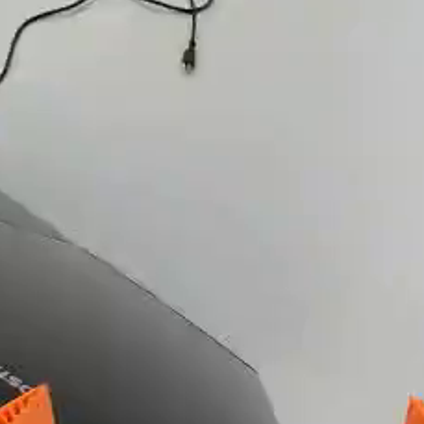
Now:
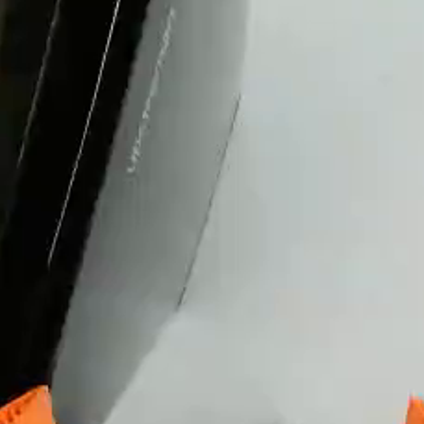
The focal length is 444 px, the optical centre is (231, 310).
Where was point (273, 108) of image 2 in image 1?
[121, 249]
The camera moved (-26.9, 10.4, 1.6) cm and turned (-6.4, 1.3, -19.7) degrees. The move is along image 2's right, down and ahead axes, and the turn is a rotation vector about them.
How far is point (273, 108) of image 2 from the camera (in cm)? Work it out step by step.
In image 1: (121, 249)
Lens distortion: small
Corrected for the turn = (121, 249) rotated by (6.4, -1.3, 19.7) degrees = (144, 161)
Disparity in x = 144 - 273 = -129 px
Pixels from centre = 144 - 231 = -87 px
Depth = (focal length * move right - pixels from centre * move ahead) / disparity = (444 * (-26.9) - (-87) * 1.6) / (-129) = (-11943.6 - (-139.2)) / (-129) = -11804.4 / (-129) = 91.5 cm
